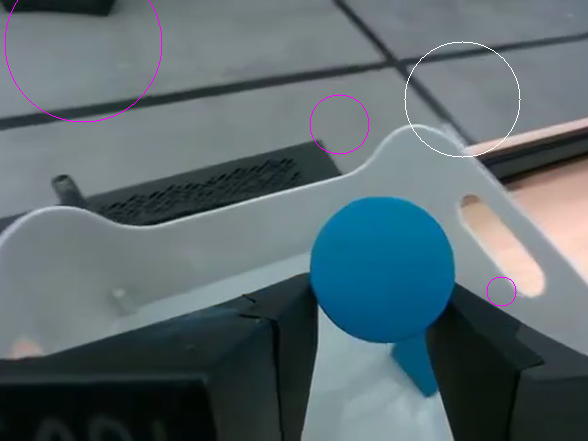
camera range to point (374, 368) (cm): 19.7
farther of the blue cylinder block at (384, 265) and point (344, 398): point (344, 398)
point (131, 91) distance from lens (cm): 165.6
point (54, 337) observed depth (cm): 15.5
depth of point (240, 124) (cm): 156.1
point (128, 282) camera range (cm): 19.2
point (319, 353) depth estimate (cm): 20.0
